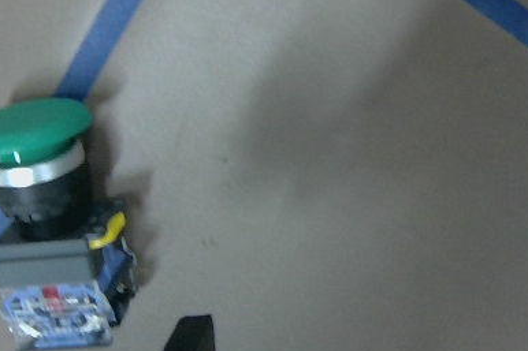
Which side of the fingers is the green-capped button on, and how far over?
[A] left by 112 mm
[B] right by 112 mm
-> A
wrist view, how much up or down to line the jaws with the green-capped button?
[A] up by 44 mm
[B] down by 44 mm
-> A
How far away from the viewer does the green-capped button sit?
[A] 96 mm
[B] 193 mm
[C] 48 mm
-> B
